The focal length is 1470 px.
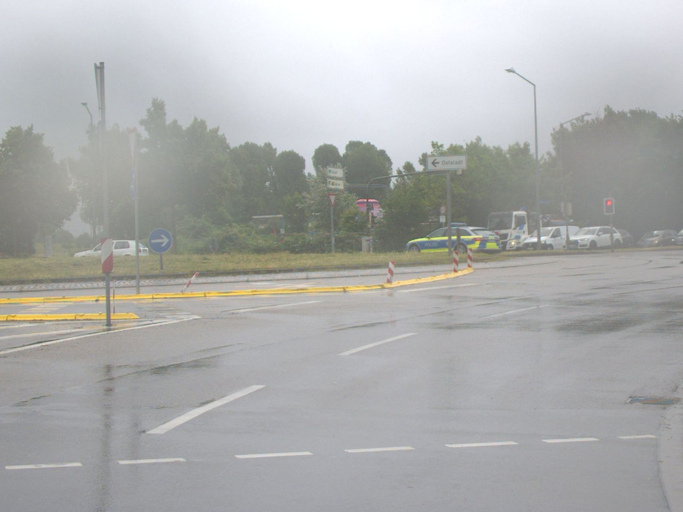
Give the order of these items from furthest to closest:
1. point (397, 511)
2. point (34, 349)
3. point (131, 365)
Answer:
point (131, 365) → point (34, 349) → point (397, 511)

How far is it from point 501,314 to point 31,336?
28.0 m

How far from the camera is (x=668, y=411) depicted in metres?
11.9

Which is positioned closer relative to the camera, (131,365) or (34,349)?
(34,349)

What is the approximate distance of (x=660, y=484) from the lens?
28.0 feet

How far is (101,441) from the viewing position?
20788mm

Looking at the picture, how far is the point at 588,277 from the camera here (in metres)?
32.8

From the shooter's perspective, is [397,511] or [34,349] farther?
[34,349]

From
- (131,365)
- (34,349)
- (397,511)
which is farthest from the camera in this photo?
(131,365)

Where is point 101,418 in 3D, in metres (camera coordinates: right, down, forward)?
(-3.38, 2.28, 20.80)

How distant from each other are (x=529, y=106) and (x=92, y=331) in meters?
27.1

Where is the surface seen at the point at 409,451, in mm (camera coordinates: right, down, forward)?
(445, 1282, 9682)

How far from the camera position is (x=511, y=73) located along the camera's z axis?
45193 millimetres

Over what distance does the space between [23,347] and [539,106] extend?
2956 centimetres

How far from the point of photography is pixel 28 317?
2190 cm

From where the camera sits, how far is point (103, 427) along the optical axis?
20994mm

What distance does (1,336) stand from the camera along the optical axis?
1878cm

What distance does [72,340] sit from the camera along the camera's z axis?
18132mm

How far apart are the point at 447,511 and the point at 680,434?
3.24 m

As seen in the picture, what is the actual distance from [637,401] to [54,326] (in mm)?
10637

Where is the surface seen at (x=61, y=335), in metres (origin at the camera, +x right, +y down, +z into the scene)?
(-3.60, 1.02, 18.99)

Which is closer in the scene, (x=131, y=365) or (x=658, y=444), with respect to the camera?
(x=658, y=444)

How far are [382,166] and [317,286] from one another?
607 inches
